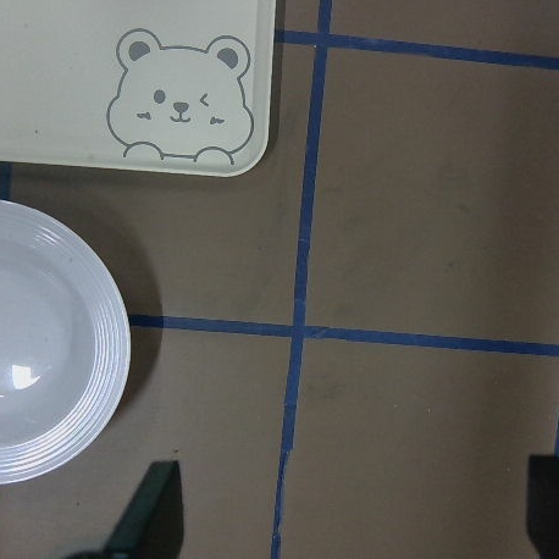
Would a person facing the camera need to reach to their left to get the empty white round plate located at column 0, row 339?
[A] no
[B] yes
[A]

Suppose the picture is rotated 270 degrees counterclockwise. Is the empty cream tray located at column 39, row 57 then in the top or bottom half?
[A] bottom
[B] top
[B]

If the image centre were the origin and the x-axis pointed right, would the empty cream tray located at column 39, row 57's x value be negative or positive?
[A] negative
[B] positive
[A]

Moving sideways, through which edge could the empty white round plate located at column 0, row 339 leave the frame only after the longer trip: left or right?
[A] left
[B] right
[B]

